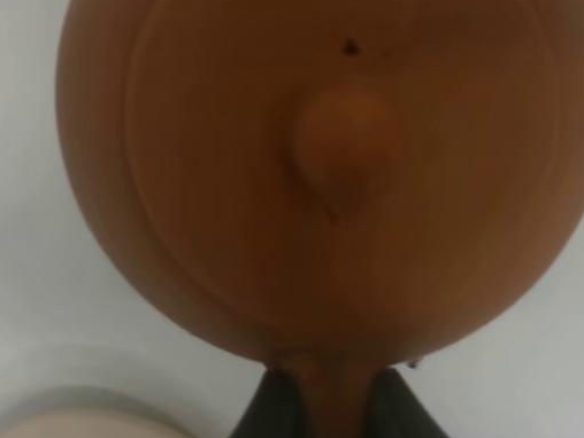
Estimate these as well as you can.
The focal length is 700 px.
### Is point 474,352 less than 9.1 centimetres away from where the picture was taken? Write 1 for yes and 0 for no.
0

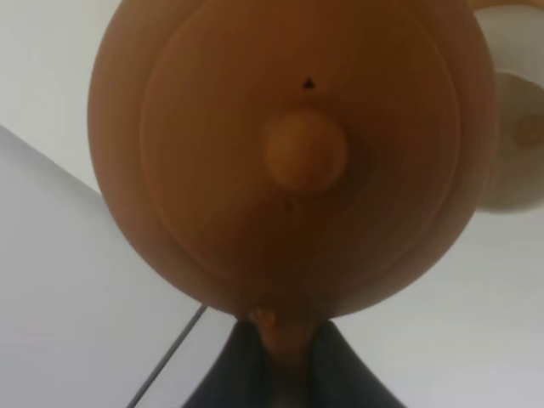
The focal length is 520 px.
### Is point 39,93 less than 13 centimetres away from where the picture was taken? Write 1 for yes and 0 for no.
0

